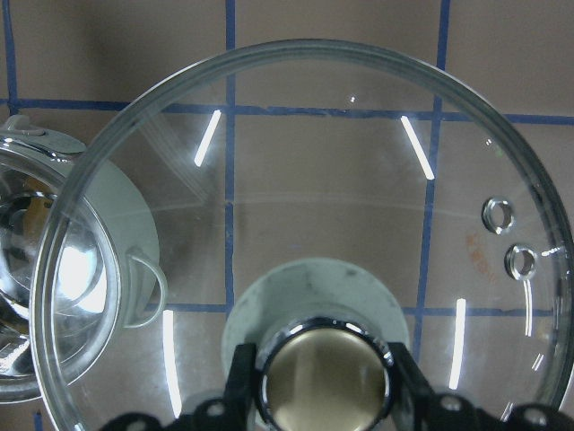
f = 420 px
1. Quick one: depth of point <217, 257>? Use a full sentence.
Point <217, 257> appears at a camera distance of 501 mm.
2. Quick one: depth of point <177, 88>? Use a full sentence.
Point <177, 88> appears at a camera distance of 172 mm.
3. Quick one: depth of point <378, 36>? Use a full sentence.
Point <378, 36> appears at a camera distance of 460 mm.
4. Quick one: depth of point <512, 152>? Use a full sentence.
Point <512, 152> appears at a camera distance of 184 mm.
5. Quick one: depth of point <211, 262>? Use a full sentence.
Point <211, 262> appears at a camera distance of 502 mm.
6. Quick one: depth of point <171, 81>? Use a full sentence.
Point <171, 81> appears at a camera distance of 170 mm.
